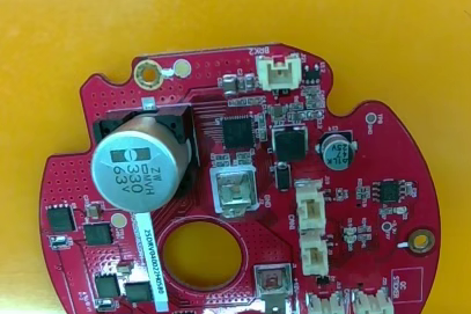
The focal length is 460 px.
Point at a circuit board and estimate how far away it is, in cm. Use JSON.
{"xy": [329, 233], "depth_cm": 10.2}
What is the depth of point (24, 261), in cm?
10.6
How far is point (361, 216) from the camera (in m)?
0.10
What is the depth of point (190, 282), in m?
0.11
